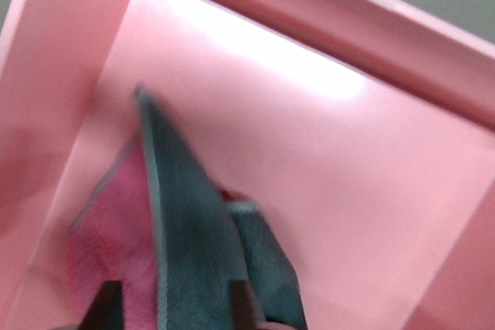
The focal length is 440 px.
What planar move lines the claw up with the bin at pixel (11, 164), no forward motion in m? 0.068 metres left / 0.049 metres up
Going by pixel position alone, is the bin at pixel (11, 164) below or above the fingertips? Above
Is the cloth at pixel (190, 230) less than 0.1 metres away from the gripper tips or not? Yes
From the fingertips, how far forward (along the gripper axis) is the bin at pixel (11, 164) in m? Around 0.020 metres
